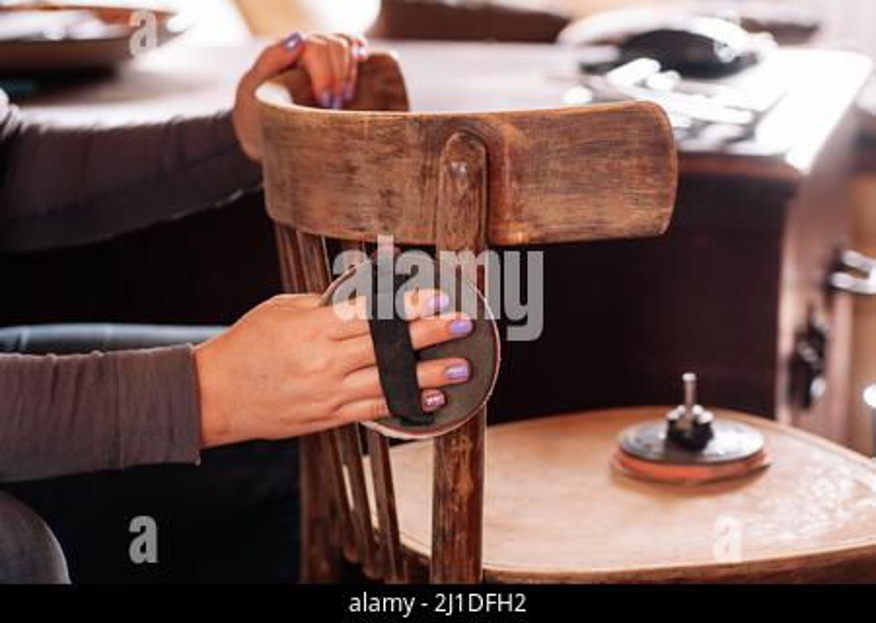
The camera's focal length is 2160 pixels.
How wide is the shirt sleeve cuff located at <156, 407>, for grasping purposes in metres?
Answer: 0.09 meters
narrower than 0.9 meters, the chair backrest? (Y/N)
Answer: Y
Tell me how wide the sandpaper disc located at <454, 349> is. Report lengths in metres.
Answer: 0.13 meters
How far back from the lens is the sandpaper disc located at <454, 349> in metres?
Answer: 1.61 meters
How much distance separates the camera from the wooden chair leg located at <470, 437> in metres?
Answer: 1.68 meters
